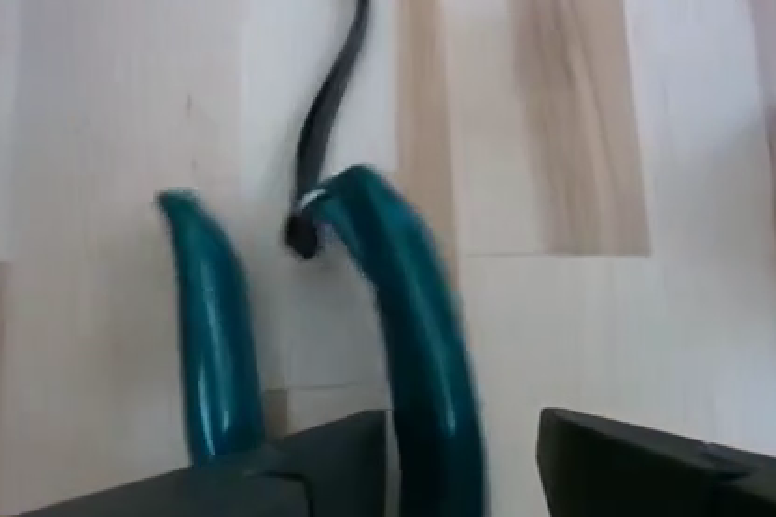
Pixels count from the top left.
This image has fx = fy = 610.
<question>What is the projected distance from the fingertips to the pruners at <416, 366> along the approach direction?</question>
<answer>0.5 cm</answer>
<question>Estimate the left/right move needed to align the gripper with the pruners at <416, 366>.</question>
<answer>left 0.9 cm</answer>
